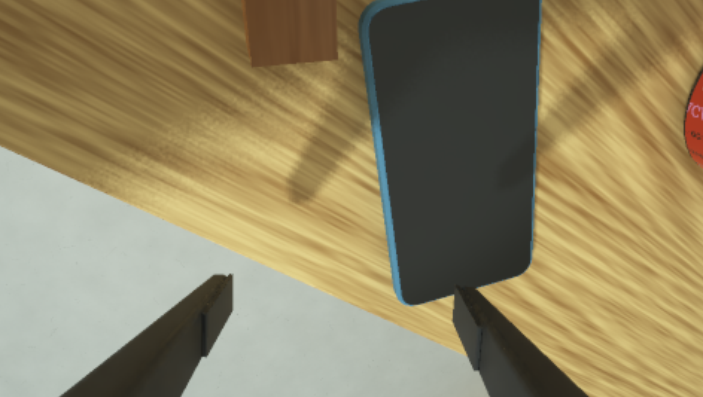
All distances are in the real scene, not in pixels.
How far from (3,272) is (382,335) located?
826 millimetres

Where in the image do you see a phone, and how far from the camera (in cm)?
(455,130), 20.2 cm

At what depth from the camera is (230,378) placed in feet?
4.097

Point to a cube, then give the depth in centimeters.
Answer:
(289,12), 14.7 centimeters

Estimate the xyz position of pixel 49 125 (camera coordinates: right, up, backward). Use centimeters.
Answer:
(-10.3, 2.5, -17.2)

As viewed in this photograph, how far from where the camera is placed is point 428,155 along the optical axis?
8.08 inches

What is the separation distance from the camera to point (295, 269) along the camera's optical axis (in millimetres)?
229

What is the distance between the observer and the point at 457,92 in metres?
0.194

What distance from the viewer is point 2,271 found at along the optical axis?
96.9 cm

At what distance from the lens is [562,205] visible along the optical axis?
0.248 m

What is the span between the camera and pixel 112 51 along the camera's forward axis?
6.50 inches

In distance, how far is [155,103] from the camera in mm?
177

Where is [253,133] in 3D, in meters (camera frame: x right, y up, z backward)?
(-0.037, 0.025, -0.191)
